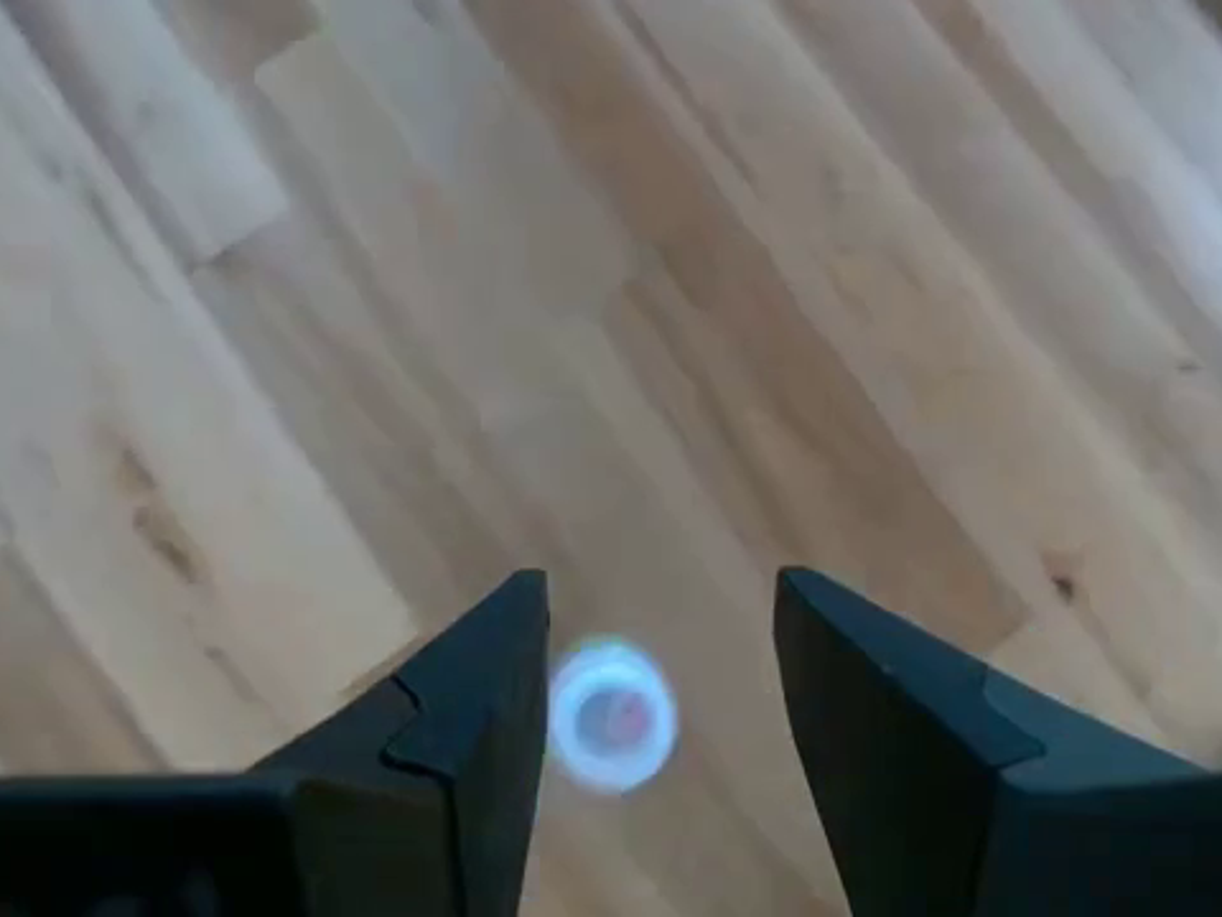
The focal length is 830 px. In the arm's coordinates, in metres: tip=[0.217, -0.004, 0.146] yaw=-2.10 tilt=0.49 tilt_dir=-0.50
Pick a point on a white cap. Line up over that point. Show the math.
White cap: at (612, 709)
Spot straight below the gripper: (635, 582)
Gap right in the image ~ -0.008 m
Gap up in the image ~ -0.030 m
Image right, in the arm's axes = (cos(yaw), sin(yaw)) = (cos(-2.10), sin(-2.10)) = (-0.505, -0.863)
Image up, in the arm's axes = (-sin(yaw), cos(yaw)) = (0.863, -0.505)
Move = gap right * image right + gap up * image up = -0.008 * (-0.505, -0.863) + (-0.030) * (0.863, -0.505) = (-0.022, 0.022) m
Target = tip + move = (0.217, -0.004) + (-0.022, 0.022) = (0.195, 0.018) m
Length of the move = sqrt((-0.022)**2 + 0.022**2) = 0.031 m
Already lined up (within 0.02 m)? 0.031 >= 0.02, so no
